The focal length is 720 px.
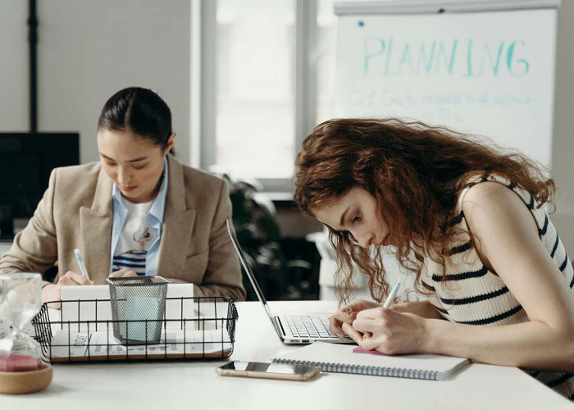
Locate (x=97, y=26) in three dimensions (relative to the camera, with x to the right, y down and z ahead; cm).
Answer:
(-93, -88, 355)

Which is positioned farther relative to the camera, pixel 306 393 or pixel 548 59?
pixel 548 59

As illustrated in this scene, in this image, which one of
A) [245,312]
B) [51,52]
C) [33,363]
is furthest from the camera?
[51,52]

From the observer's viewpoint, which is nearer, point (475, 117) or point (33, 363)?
point (33, 363)

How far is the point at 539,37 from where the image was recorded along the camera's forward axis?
297cm

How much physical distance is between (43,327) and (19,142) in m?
1.72

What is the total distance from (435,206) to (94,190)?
1.13 metres

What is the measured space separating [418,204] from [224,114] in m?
2.90

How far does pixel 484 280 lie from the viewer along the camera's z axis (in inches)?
51.2

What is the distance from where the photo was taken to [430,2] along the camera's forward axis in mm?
3016

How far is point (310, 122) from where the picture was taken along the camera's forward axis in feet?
13.6

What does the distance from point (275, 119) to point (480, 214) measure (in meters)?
2.97

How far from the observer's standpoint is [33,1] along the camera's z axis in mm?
3492

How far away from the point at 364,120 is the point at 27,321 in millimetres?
749

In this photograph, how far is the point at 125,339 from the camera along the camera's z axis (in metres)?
1.22

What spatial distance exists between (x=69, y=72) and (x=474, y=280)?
2776mm

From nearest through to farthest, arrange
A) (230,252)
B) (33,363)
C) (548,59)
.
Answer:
(33,363), (230,252), (548,59)

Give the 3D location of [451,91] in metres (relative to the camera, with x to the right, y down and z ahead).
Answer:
(0.69, -0.48, 3.03)

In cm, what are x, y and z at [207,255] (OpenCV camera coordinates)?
(-23, 15, 211)

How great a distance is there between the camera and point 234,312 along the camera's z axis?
128 centimetres

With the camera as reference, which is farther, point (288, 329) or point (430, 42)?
point (430, 42)

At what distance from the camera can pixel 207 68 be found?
160 inches

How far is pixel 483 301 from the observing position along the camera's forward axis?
131 cm
